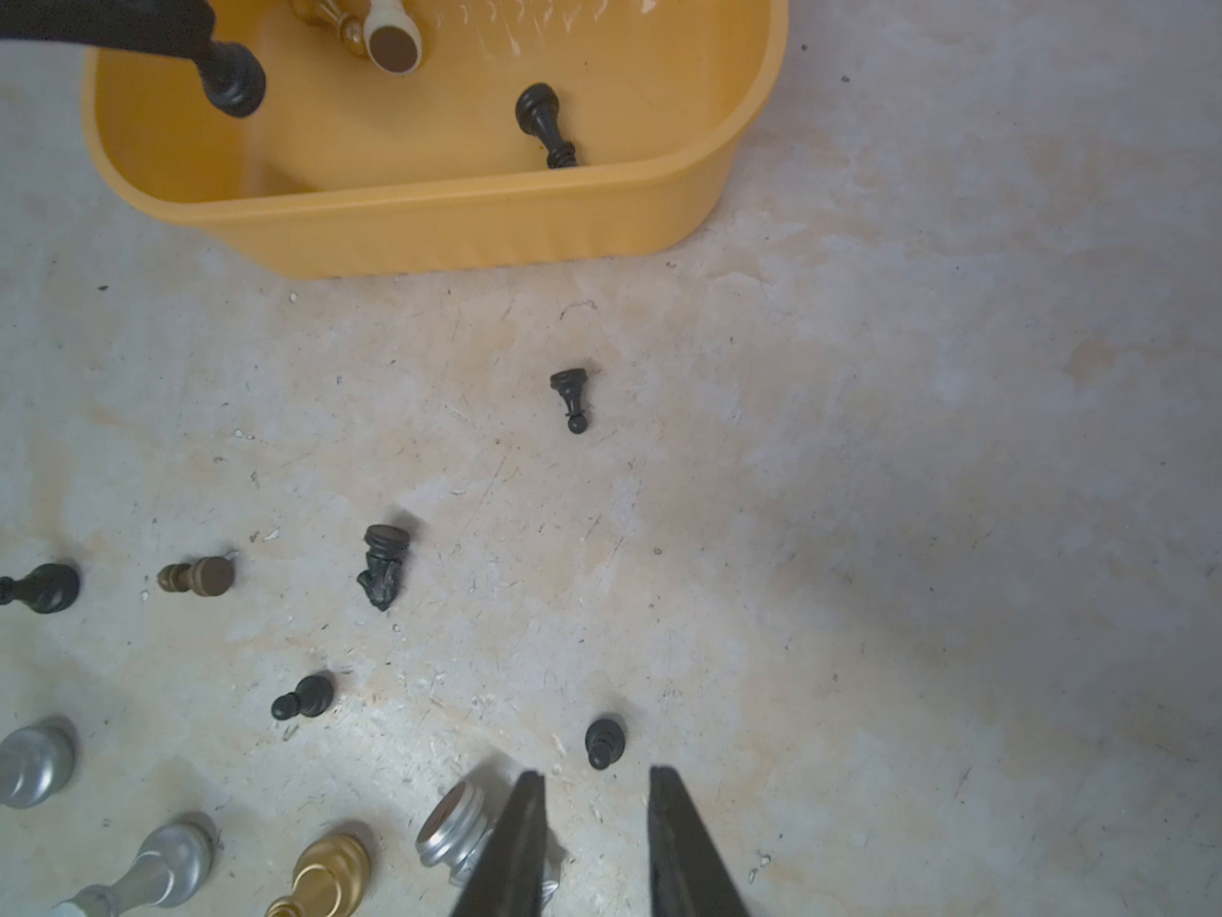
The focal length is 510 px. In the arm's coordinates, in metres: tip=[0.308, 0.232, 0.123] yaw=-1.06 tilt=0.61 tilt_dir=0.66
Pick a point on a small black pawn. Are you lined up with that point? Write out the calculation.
Small black pawn: pixel (605, 743)
Going straight down, the gripper lands at: (632, 657)
Error right in the image: about -0.010 m
Error up in the image: about -0.028 m
Image right, in the arm's axes = (cos(yaw), sin(yaw)) = (cos(-1.06), sin(-1.06)) = (0.489, -0.872)
Image up, in the arm's axes = (-sin(yaw), cos(yaw)) = (0.872, 0.489)
Move = error right * image right + error up * image up = -0.010 * (0.489, -0.872) + (-0.028) * (0.872, 0.489) = (-0.029, -0.005) m
Target = tip + move = (0.308, 0.232) + (-0.029, -0.005) = (0.279, 0.227) m
Length of the move = sqrt((-0.029)^2 + (-0.005)^2) = 0.029 m
Lined up (within 0.02 m)? 0.029 >= 0.02, so no
